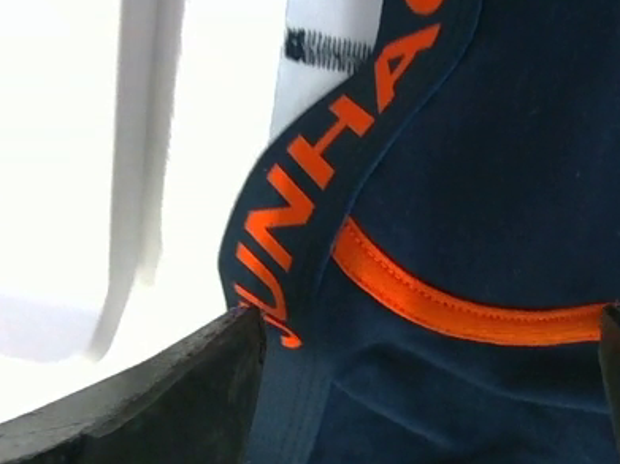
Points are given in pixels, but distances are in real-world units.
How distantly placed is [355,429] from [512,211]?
3.37 inches

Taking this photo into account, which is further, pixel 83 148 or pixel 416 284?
pixel 83 148

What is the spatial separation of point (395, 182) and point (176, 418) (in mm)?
54

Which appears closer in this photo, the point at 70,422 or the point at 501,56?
the point at 70,422

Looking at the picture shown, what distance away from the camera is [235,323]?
136 millimetres

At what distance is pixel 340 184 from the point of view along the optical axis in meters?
0.13

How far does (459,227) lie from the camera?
12.4cm

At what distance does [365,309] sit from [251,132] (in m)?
0.05

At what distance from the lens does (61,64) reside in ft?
0.48

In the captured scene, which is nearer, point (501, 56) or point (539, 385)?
point (501, 56)

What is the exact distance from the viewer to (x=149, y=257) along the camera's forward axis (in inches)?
7.32

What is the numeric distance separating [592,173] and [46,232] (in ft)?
0.39

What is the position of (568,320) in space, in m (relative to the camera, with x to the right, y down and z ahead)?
(0.054, 0.018, 0.135)

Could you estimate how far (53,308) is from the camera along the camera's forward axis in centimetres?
17.1

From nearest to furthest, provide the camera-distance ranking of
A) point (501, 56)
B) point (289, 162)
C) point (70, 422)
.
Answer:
point (70, 422), point (501, 56), point (289, 162)

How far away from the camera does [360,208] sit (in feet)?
0.42

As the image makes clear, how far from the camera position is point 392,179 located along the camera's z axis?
0.12 m

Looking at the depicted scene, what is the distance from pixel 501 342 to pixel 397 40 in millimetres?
65

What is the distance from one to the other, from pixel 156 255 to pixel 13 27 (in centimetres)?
6.4

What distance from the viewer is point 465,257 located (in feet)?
0.41

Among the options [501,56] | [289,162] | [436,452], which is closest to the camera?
[501,56]

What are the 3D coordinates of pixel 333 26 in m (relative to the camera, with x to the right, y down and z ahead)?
(0.006, -0.045, 0.150)

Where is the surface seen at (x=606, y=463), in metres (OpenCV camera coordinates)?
(0.073, 0.057, 0.158)
